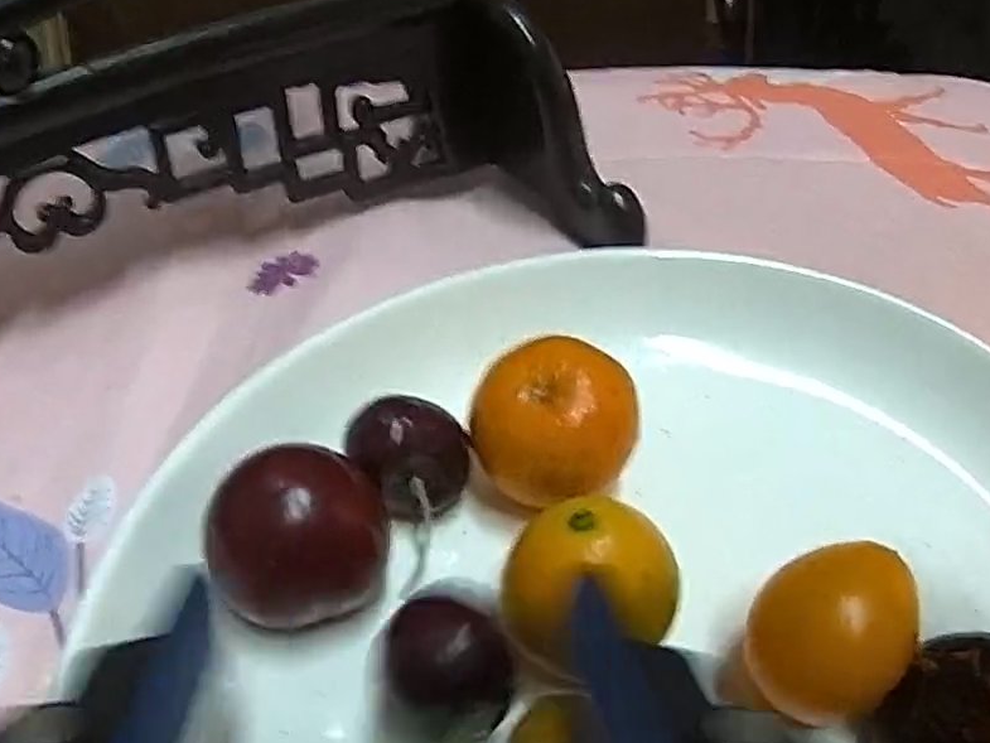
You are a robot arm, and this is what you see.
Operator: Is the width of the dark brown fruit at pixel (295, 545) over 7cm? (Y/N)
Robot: N.
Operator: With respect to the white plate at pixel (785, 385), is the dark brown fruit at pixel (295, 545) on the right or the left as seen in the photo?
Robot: Left.
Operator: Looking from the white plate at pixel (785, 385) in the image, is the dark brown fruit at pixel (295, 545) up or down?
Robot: Down.
